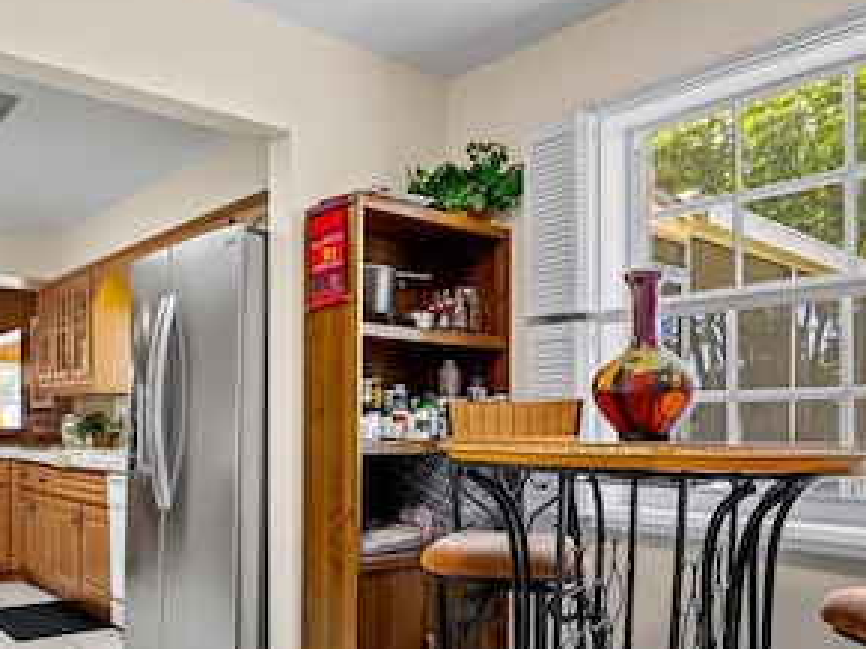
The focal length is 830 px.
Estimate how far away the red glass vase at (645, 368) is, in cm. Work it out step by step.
Edge pixels: (662, 270), (613, 429)
True span ~ 35.3 cm
Span in the image = sqrt((662 - 613)**2 + (429 - 270)**2) = 166 px
Distance = focal length * true span / span in the image = 830 * 35.3 / 166 = 176.5 cm
